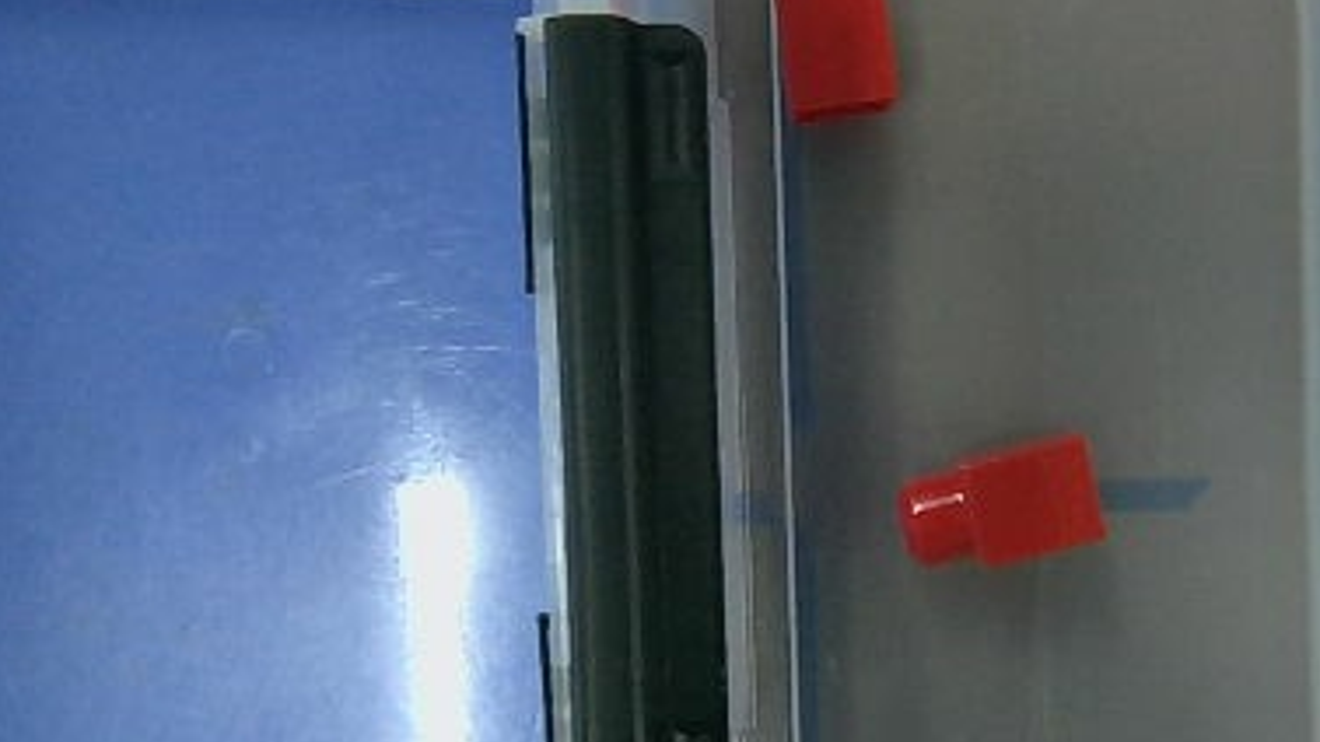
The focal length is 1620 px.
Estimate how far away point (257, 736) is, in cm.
50.6
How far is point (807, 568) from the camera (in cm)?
50.4
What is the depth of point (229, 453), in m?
0.500
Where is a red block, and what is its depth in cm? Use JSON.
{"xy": [1003, 498], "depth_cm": 46.9}
